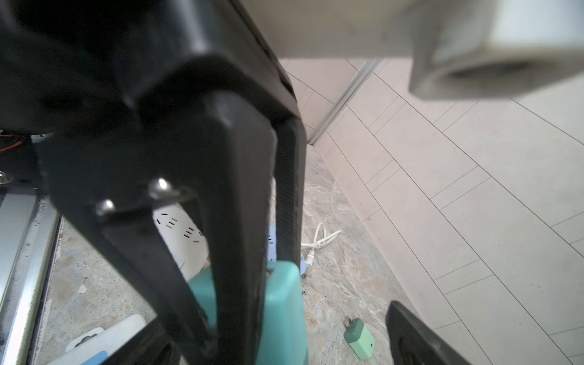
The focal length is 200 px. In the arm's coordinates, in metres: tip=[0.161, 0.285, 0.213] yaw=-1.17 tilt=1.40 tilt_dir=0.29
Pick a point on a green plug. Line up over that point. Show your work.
Green plug: at (359, 338)
Spot straight below the gripper: (279, 314)
Offset right in the image ≈ 0.278 m
Offset up in the image ≈ 0.091 m, after correcting for the viewing angle (in raw pixels, the point is below the landing spot)
Image right, in the arm's axes = (cos(yaw), sin(yaw)) = (cos(-1.17), sin(-1.17)) = (0.390, -0.921)
Image up, in the arm's axes = (-sin(yaw), cos(yaw)) = (0.921, 0.390)
Move = offset right × image right + offset up × image up = 0.278 × (0.390, -0.921) + 0.091 × (0.921, 0.390) = (0.192, -0.221) m
Goal = tip + move = (0.161, 0.285) + (0.192, -0.221) = (0.353, 0.064) m
Length of the move = √(0.192² + (-0.221)²) = 0.293 m
Lined up before moving (within 0.02 m)? 0.293 ≥ 0.02, so no
